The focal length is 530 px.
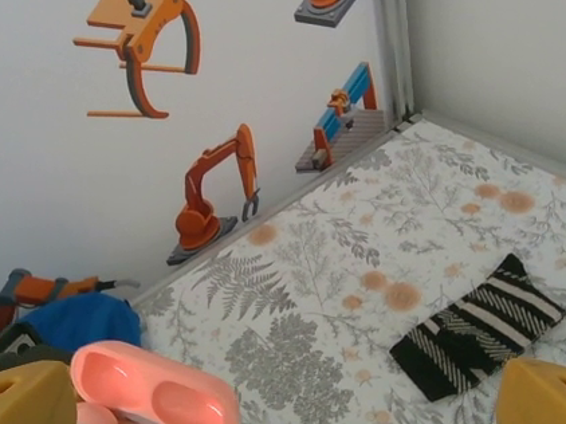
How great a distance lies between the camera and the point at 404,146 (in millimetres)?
800

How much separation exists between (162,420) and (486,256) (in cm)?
52.2

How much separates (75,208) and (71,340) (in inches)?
6.28

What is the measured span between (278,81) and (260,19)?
94 millimetres

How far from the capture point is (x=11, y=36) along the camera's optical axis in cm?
53.5

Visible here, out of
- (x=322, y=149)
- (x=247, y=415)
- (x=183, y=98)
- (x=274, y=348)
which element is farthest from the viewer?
(x=322, y=149)

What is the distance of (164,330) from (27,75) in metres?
0.33

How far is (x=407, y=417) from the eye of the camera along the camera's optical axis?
0.49 meters

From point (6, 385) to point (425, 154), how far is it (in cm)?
74.5

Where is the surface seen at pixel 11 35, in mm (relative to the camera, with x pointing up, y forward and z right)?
(182, 534, -279)

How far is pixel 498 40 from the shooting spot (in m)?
0.72

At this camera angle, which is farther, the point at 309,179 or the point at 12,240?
the point at 309,179

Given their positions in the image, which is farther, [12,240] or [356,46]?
[356,46]

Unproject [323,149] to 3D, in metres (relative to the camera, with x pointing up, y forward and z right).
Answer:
(0.103, 0.865, 0.067)

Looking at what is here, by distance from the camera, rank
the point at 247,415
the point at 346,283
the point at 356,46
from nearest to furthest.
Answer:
the point at 247,415
the point at 346,283
the point at 356,46

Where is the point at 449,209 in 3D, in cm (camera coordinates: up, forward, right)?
(0.3, 68.1, 21.5)

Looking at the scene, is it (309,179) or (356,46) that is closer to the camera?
(356,46)

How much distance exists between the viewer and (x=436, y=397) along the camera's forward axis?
1.636 ft

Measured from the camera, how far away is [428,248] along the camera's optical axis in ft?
2.10

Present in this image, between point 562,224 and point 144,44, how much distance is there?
0.54 m

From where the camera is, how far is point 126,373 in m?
0.17

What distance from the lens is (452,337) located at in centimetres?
53.4

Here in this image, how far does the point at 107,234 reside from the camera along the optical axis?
0.70 meters
